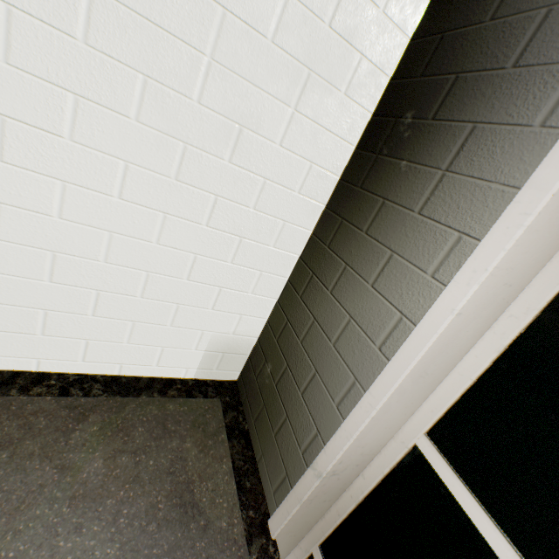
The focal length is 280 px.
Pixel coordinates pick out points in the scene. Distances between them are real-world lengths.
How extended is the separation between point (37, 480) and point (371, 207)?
1852mm

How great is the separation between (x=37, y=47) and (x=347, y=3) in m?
1.18

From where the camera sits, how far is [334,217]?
151 centimetres

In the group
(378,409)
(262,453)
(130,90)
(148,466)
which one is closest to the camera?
(378,409)

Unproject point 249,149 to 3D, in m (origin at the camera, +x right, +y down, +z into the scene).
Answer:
(-0.14, -0.61, 1.33)

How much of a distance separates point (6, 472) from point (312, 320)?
145 cm

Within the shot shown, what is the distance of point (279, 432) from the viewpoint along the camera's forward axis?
4.95ft

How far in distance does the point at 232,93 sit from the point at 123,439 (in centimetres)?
174

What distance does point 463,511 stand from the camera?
0.90m

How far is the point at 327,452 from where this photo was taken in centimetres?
116

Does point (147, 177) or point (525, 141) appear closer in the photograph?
point (525, 141)

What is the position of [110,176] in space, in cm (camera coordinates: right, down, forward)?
(-73, -44, 120)

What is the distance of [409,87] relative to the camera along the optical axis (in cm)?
125

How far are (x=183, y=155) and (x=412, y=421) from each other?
145 centimetres

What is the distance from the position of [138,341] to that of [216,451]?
776mm

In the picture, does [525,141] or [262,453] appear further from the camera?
[262,453]

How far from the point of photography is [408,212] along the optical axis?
3.62 ft

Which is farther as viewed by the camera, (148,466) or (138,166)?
(148,466)

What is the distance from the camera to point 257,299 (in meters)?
1.79

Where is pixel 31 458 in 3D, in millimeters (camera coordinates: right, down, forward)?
(-1081, 781, 1216)

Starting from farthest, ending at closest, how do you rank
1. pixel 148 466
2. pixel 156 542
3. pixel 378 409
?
pixel 148 466 → pixel 156 542 → pixel 378 409

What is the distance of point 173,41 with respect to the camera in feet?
3.44

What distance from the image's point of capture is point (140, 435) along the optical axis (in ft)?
4.89
